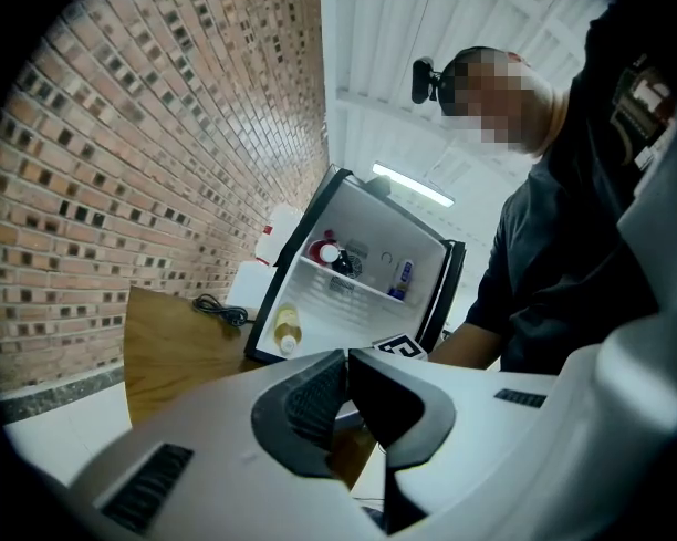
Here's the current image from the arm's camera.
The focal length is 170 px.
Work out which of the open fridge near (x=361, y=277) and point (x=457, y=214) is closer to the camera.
The open fridge near (x=361, y=277).

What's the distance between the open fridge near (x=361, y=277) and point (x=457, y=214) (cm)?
298.7 centimetres.

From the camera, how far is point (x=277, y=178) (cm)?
129.2 centimetres.

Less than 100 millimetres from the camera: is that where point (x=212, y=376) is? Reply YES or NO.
NO.

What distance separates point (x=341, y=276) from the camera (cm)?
42.8 centimetres.

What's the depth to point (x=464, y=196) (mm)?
2076 millimetres.

